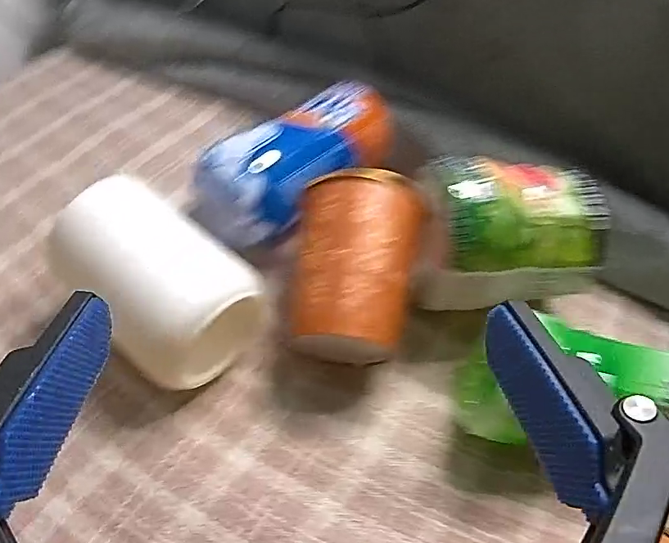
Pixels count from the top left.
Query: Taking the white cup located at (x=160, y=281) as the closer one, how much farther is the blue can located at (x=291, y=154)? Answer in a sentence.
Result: Depth difference is 74 mm.
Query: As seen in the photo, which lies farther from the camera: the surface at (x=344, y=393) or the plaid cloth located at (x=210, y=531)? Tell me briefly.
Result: The surface at (x=344, y=393), I'd say.
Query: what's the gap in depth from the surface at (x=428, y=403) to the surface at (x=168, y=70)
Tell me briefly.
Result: Estimated 137 mm.
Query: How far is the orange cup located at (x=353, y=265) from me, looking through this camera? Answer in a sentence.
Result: It's about 238 mm away.
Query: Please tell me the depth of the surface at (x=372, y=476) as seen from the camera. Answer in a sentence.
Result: The depth is 236 mm.
